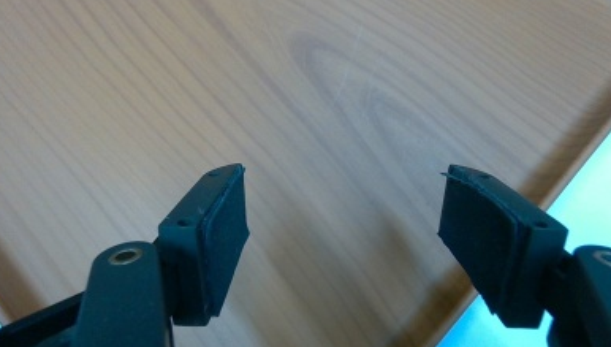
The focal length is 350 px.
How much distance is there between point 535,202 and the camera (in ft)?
0.403

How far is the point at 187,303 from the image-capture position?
0.226 ft

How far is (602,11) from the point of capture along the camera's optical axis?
5.76 inches

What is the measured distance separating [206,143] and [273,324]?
72 millimetres

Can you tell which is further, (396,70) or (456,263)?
(396,70)

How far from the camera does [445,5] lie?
150 millimetres

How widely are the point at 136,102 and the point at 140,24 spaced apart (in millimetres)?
39

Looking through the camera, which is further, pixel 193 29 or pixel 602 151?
pixel 193 29

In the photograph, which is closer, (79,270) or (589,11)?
(79,270)

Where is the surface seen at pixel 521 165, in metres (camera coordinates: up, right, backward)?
(0.003, 0.082, -0.128)

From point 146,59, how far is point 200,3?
35mm

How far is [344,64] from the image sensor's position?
0.144 m

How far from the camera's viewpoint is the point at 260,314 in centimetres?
11.8

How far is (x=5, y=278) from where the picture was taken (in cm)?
12.7

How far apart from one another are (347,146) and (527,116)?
7.3cm

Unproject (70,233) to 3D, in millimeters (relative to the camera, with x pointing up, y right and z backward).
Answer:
(-23, -88, -130)

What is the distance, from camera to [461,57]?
5.62 inches

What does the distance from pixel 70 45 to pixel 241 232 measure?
0.418ft

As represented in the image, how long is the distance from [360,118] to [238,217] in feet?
0.229

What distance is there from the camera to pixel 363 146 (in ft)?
0.437

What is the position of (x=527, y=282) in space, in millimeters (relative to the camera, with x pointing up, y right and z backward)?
(-23, 47, -70)
